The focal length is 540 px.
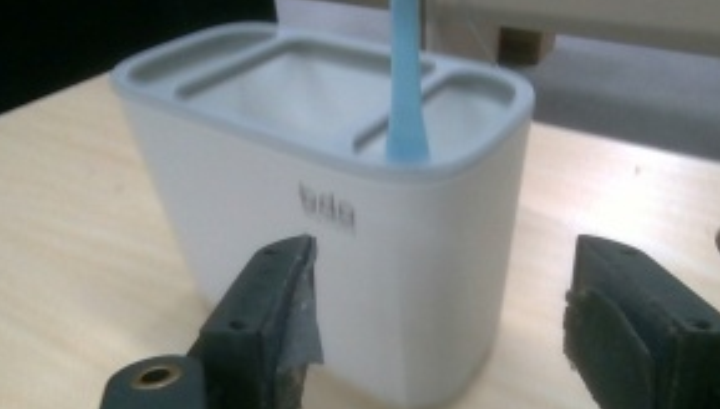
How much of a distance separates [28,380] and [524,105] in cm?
23.1

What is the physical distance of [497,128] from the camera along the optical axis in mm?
150

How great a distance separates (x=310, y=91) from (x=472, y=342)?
123mm

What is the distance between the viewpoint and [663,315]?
0.07m

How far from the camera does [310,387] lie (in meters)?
0.22

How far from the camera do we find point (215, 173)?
18.5cm

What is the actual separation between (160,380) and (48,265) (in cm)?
27.3

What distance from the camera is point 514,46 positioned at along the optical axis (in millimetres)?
1991

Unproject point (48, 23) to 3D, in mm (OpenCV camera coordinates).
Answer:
(-654, -379, 1208)

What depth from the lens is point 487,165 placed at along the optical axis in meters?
0.15

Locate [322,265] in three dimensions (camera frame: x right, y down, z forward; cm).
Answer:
(-1.2, 2.0, 17.4)

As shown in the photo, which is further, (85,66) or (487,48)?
(487,48)

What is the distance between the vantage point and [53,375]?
0.777 ft

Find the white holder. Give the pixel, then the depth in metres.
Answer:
(345, 250), 0.162 metres

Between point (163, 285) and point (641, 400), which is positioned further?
point (163, 285)

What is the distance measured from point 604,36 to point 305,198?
138.4 centimetres

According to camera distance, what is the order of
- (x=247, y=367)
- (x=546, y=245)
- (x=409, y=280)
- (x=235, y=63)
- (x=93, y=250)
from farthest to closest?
(x=93, y=250), (x=546, y=245), (x=235, y=63), (x=409, y=280), (x=247, y=367)

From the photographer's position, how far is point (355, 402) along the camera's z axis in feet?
0.69
